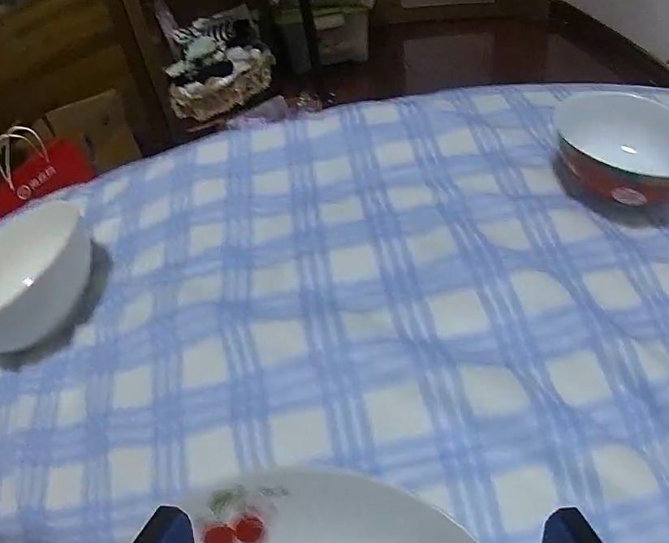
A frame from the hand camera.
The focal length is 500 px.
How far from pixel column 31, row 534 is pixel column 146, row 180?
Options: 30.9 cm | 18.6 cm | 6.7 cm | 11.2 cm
30.9 cm
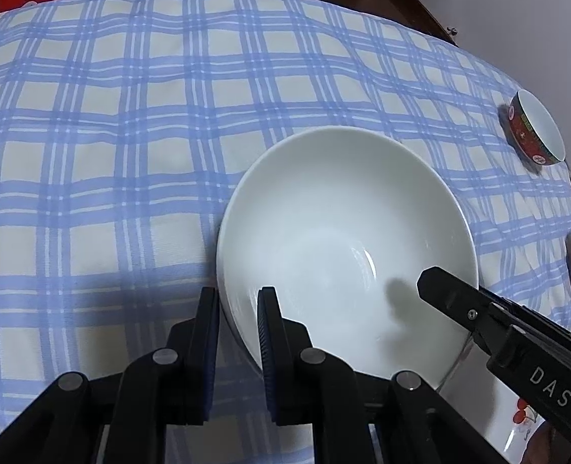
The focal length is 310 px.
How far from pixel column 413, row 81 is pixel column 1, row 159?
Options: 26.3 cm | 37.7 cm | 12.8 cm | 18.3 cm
37.7 cm
